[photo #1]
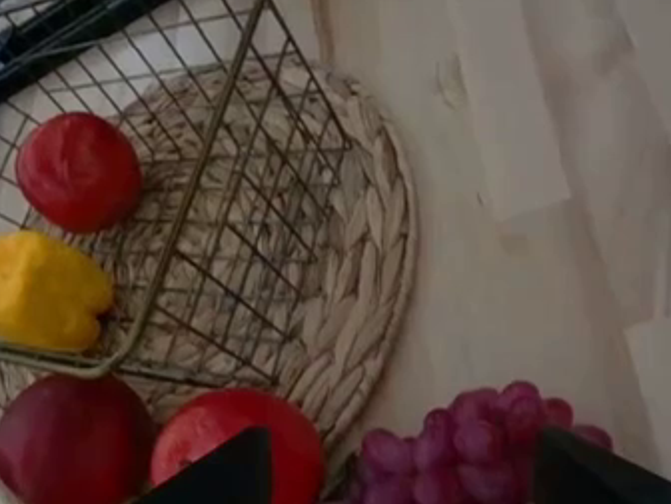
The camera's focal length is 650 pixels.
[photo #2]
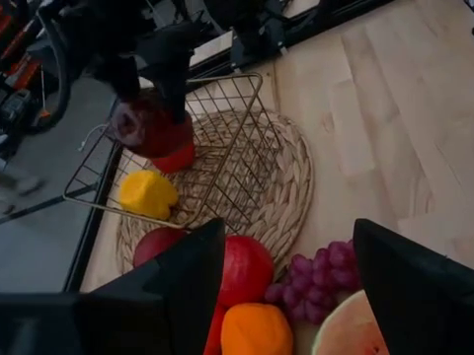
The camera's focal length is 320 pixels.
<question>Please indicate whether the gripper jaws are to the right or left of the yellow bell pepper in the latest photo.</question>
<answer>Right.</answer>
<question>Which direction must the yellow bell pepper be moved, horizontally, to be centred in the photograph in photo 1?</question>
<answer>Right.</answer>
